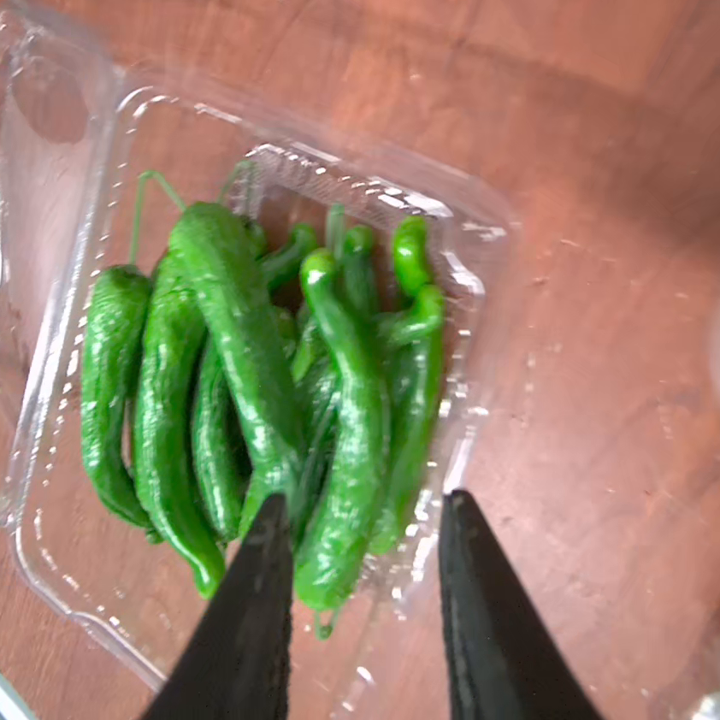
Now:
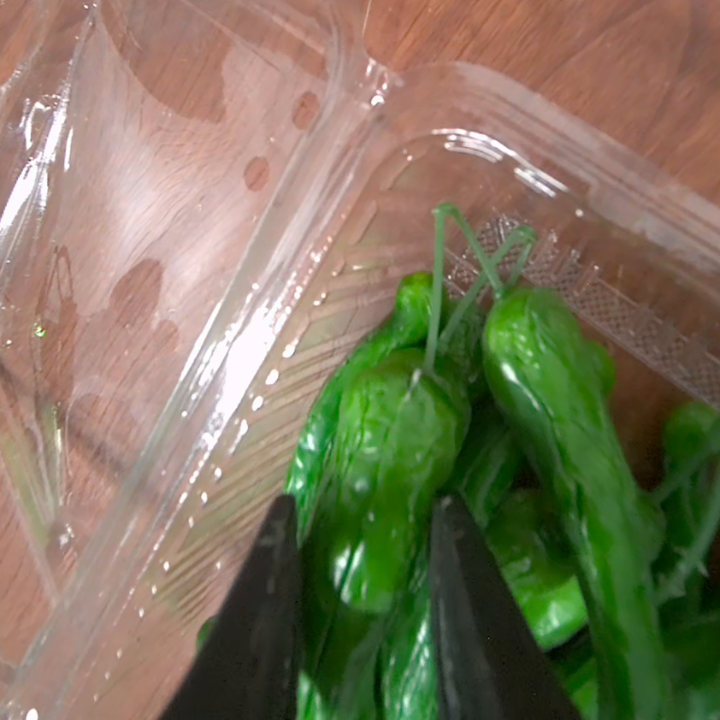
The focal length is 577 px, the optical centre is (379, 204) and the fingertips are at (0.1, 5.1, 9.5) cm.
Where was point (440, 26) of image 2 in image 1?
[208, 44]
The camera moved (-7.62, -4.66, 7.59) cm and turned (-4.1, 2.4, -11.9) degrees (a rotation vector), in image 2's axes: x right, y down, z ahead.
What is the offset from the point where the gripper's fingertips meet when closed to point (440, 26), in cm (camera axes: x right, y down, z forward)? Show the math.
In image 1: (208, 44)
Lens distortion: small
With the camera's turn undone = (208, 44) rotated by (4.1, -2.4, 11.9) degrees = (220, -39)
Parallax in x = 220 - 440 = -220 px
Pixels from centre = 220 - 379 = -159 px
Depth = (focal length * move right - pixels from centre * move ahead) / parallax = (577 * (-7.62) - (-159) * 7.59) / (-220) = (-4396.74 - (-1206.81)) / (-220) = -3189.93 / (-220) = 14.5 cm
Right of the camera ≈ 1.5 cm
Down from the camera ≈ -4.2 cm
Offset = (right, down, depth) - fingertips = (1.5, -4.2, 14.5) - (0.1, 5.1, 9.5) = (1.4, -9.3, 5.0) cm
Between the fingers? no
